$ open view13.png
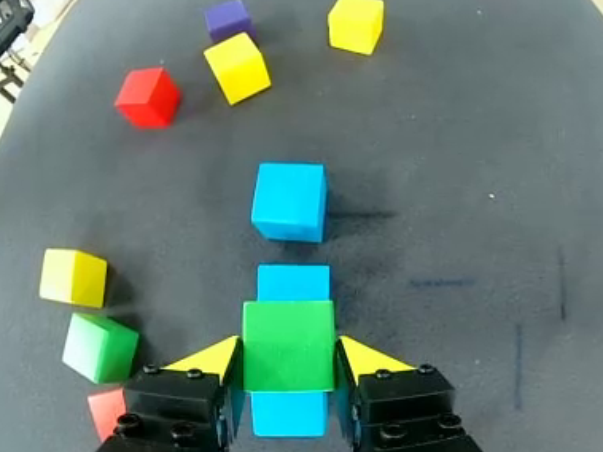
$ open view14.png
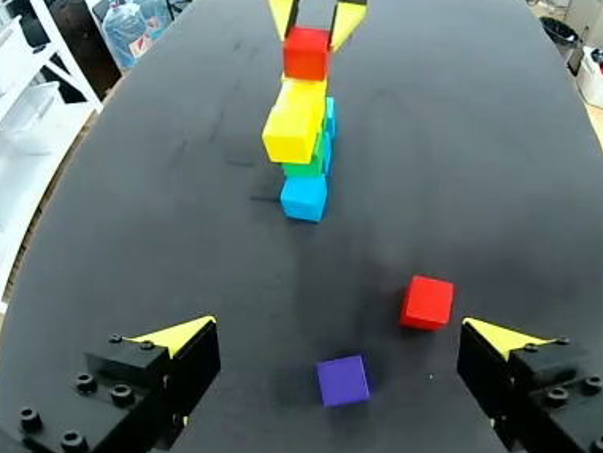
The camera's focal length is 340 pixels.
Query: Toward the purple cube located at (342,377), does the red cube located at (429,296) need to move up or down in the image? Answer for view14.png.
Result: Down
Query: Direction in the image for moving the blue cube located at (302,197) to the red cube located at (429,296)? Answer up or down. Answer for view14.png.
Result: Down
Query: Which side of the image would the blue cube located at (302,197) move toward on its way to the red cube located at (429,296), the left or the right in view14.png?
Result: Right
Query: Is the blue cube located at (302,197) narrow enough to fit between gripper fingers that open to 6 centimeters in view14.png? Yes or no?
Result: Yes
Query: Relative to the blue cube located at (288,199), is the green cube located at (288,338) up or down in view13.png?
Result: Down
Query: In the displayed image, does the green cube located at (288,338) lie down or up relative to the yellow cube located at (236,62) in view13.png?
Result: Down
